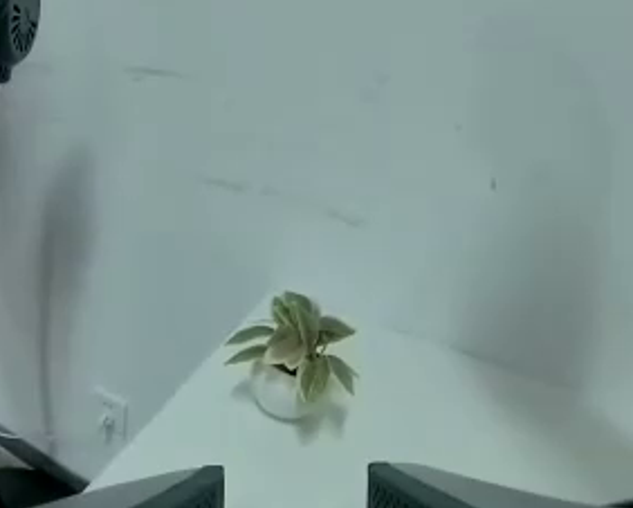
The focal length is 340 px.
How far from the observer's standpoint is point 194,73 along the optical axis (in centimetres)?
48.3

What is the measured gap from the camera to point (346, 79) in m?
0.47

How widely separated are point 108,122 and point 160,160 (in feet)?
0.41

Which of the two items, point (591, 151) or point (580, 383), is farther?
point (580, 383)

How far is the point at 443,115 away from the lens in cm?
46.0

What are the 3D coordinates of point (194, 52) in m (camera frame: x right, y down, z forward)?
(-0.182, -0.317, 0.479)

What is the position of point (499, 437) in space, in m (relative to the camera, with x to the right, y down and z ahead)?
(0.187, 0.176, 0.289)

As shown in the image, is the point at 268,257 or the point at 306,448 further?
the point at 268,257

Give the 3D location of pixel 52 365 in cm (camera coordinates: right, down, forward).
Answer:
(-57.7, 22.8, 59.0)

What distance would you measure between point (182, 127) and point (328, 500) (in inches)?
20.52

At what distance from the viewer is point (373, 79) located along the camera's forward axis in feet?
1.52

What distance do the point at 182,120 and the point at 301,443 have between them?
48.6 centimetres

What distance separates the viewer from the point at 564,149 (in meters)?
0.45

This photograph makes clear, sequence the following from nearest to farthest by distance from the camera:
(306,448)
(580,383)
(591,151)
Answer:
1. (306,448)
2. (591,151)
3. (580,383)

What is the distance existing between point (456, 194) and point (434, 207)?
0.04 m

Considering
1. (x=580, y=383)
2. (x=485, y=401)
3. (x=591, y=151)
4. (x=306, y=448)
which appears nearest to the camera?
(x=306, y=448)

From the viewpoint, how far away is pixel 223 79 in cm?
48.1

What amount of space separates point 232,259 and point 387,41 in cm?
39.3

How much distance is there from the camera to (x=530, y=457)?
26.6 centimetres

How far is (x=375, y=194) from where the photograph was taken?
1.584 ft

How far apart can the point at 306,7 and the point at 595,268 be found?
585 mm

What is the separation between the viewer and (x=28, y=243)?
0.56 metres

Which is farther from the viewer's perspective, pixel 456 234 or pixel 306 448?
pixel 456 234
